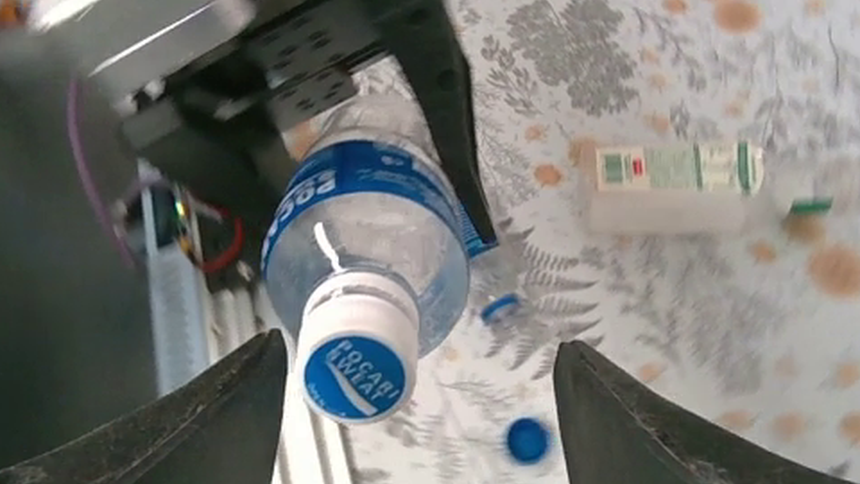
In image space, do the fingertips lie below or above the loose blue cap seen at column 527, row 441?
The fingertips appear above the loose blue cap seen at column 527, row 441 in the photo.
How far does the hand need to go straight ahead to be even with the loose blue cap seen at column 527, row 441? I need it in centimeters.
Estimated 13.7 centimeters.
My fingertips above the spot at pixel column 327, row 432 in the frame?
Yes.
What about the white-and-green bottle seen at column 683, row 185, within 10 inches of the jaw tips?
No
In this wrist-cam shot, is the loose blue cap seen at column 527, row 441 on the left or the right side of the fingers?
Looks like right.
